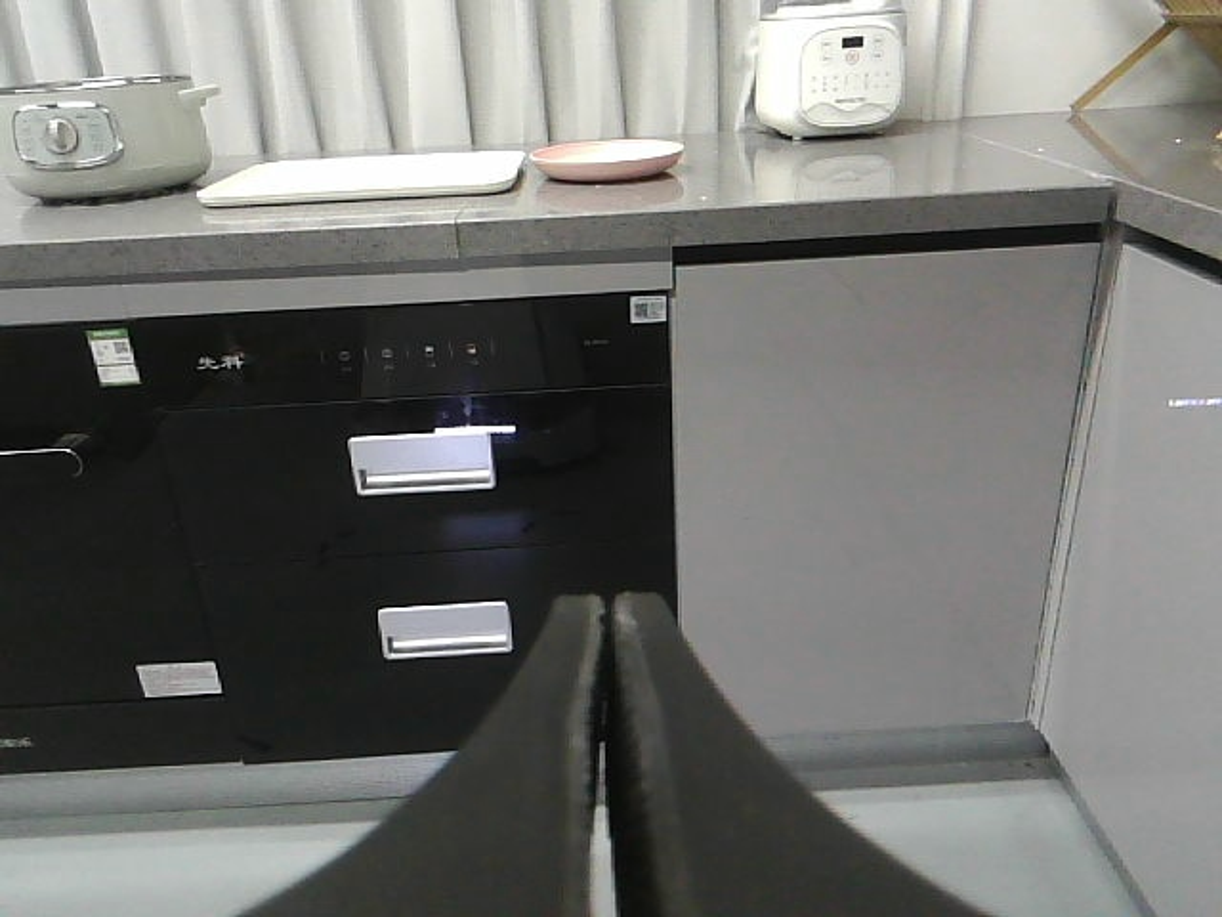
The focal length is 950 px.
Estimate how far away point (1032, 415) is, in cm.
110.0
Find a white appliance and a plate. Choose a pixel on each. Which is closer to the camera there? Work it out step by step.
White appliance: at (829, 65), depth ≈ 133.8 cm
Plate: at (613, 163), depth ≈ 112.3 cm
Compare the depths: 112.3 < 133.8
Closer: plate
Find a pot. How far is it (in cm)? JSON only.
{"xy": [100, 134], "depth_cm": 114.1}
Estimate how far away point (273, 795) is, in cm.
134.2
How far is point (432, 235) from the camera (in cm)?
99.2
